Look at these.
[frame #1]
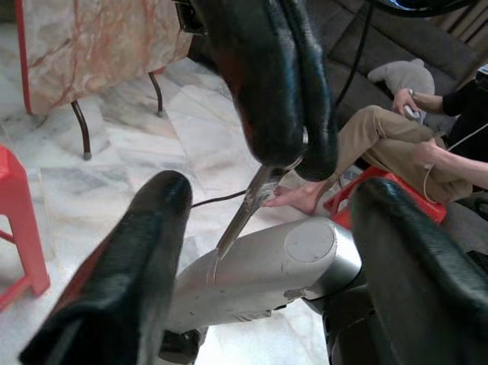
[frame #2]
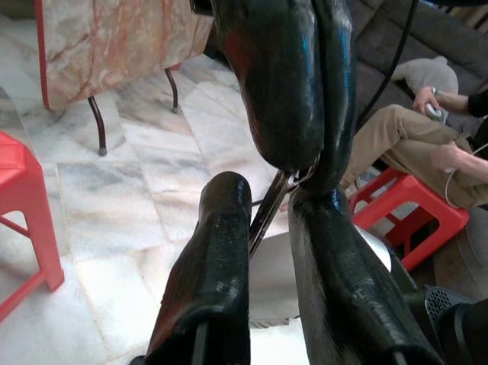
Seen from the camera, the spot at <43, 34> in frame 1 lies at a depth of 65.5 cm.
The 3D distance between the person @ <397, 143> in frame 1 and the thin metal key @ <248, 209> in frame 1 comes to 119.1 cm.
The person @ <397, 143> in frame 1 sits 116.0 cm from the camera.
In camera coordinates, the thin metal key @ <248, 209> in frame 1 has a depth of 11.6 cm.
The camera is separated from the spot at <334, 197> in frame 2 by 8.2 cm.
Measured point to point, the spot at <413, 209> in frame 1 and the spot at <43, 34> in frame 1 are 82.7 cm apart.
